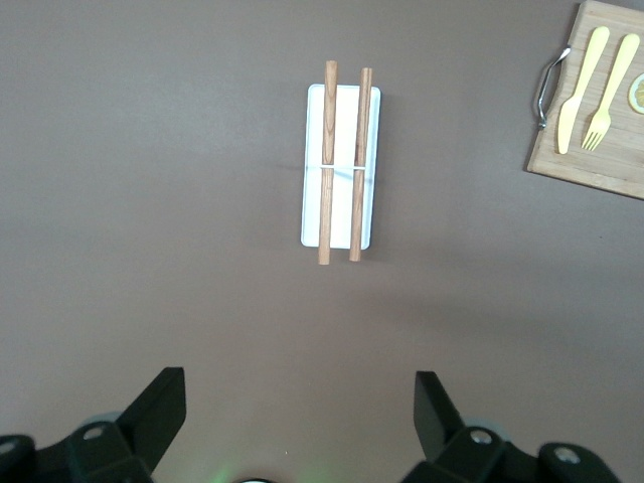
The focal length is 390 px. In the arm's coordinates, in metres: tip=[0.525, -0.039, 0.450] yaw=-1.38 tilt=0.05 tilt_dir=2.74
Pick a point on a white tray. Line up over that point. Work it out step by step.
White tray: at (342, 166)
Where the gripper would land: (324, 261)
Error right in the image ≈ 0.025 m
Error up in the image ≈ 0.118 m
Image right, in the arm's axes = (cos(yaw), sin(yaw)) = (cos(-1.38), sin(-1.38)) = (0.190, -0.982)
Image up, in the arm's axes = (-sin(yaw), cos(yaw)) = (0.982, 0.190)
Move = error right × image right + error up × image up = 0.025 × (0.190, -0.982) + 0.118 × (0.982, 0.190) = (0.121, -0.002) m
Goal = tip + move = (0.525, -0.039) + (0.121, -0.002) = (0.646, -0.041) m
Distance to move = √(0.121² + (-0.002)²) = 0.121 m
Lined up already (within 0.02 m)? 0.121 ≥ 0.02, so no
